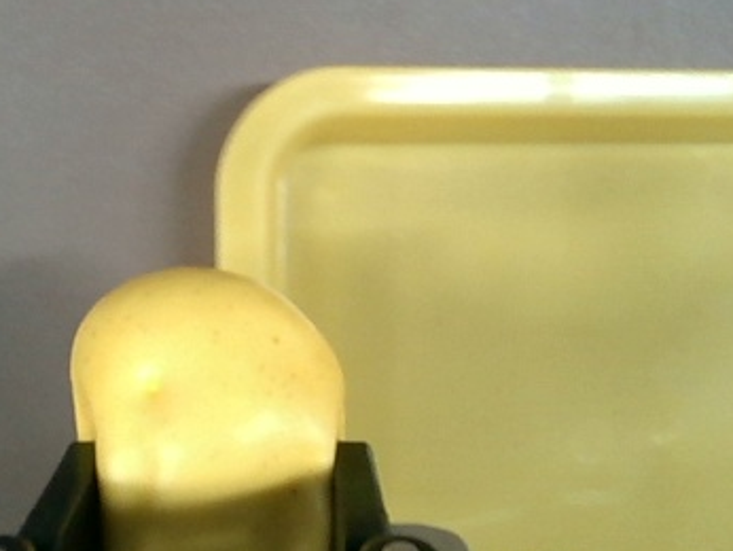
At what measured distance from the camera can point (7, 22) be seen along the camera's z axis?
0.775 ft

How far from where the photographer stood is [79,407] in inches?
6.26

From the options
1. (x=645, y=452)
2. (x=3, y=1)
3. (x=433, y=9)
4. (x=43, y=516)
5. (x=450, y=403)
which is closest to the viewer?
(x=43, y=516)

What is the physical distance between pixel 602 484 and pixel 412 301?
0.10 metres

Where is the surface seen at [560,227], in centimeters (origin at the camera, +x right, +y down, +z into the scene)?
(6.6, -1.7, 29.4)

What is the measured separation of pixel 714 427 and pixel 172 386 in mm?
239

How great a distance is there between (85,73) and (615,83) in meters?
0.17

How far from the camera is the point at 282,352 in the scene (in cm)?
16.1

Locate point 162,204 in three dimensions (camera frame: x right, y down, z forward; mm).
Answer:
(-66, -23, 257)

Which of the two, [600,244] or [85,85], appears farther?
[600,244]

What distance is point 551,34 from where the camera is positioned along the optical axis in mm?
280

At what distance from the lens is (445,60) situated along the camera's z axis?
0.27m

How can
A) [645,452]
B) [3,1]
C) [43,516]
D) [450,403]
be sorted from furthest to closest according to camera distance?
[645,452] > [450,403] > [3,1] > [43,516]

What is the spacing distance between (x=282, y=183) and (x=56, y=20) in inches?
3.45

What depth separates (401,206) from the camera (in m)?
0.28

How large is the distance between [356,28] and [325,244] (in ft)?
0.23

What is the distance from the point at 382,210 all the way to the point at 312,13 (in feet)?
0.23

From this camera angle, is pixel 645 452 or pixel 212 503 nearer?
pixel 212 503

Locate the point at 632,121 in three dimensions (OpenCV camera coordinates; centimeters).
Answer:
(8.6, -5.1, 27.6)

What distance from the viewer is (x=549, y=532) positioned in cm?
31.2

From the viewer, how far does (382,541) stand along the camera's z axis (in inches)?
4.90

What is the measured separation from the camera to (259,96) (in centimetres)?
25.9
